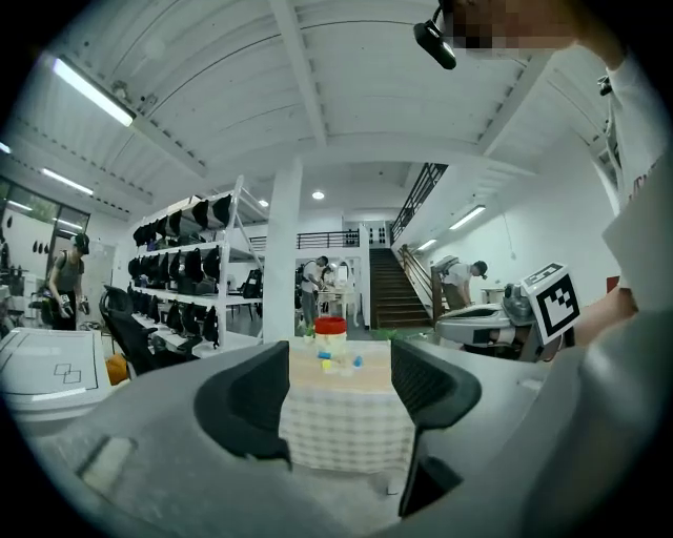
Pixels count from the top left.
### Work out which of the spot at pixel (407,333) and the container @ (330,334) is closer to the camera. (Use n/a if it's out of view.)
the container @ (330,334)

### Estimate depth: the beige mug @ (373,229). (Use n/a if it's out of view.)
n/a

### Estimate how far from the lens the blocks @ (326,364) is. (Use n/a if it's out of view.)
about 66 cm

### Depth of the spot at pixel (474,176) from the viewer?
about 195 cm

